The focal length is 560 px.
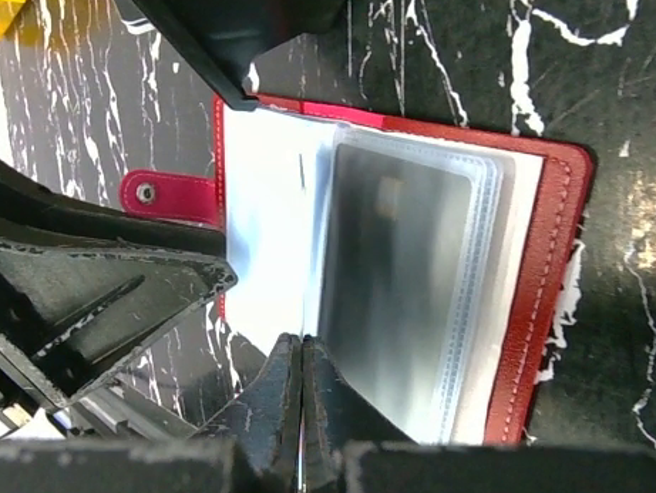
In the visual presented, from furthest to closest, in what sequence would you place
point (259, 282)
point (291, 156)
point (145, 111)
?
point (145, 111)
point (259, 282)
point (291, 156)

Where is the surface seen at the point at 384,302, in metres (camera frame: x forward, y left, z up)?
(0.173, -0.017, -0.018)

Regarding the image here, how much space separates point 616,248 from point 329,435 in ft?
0.258

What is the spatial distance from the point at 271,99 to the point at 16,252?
0.348 ft

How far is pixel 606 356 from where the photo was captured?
0.125 metres

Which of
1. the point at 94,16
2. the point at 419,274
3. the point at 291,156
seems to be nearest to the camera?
the point at 419,274

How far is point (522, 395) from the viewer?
140 mm

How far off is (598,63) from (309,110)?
9.9 cm

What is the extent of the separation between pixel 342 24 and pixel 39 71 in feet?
1.382

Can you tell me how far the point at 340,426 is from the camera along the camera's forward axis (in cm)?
8.5

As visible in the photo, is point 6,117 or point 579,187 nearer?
point 579,187

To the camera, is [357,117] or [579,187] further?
[357,117]

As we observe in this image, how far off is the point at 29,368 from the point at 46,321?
0.68 inches

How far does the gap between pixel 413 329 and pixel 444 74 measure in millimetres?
71

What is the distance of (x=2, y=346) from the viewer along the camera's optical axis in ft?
0.602

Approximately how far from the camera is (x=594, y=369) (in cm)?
12.8

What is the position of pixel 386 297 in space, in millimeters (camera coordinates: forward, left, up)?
(172, -18, -16)

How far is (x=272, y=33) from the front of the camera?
0.555 feet

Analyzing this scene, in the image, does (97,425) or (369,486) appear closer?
(369,486)

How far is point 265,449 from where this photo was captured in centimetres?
7.5

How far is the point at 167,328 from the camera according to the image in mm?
213

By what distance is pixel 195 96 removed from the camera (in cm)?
26.5

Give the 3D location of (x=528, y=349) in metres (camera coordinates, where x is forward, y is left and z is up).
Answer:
(0.138, -0.050, -0.026)
